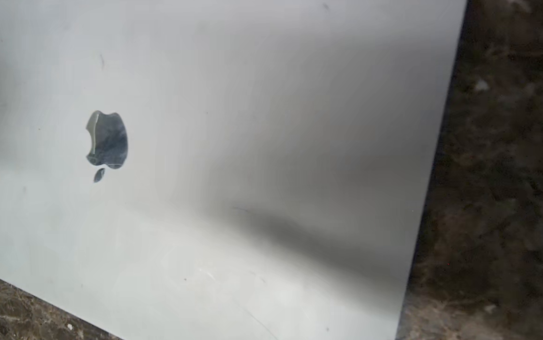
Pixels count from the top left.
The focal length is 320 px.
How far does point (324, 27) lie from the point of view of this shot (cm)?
Depth: 13.8 centimetres.

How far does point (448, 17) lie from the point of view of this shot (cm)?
Depth: 13.1 centimetres.

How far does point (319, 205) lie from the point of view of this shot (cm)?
Depth: 14.5 centimetres.

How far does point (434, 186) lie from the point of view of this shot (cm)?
Depth: 13.8 centimetres.

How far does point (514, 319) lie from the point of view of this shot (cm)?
Depth: 13.5 centimetres.

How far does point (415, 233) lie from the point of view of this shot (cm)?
Depth: 13.7 centimetres.

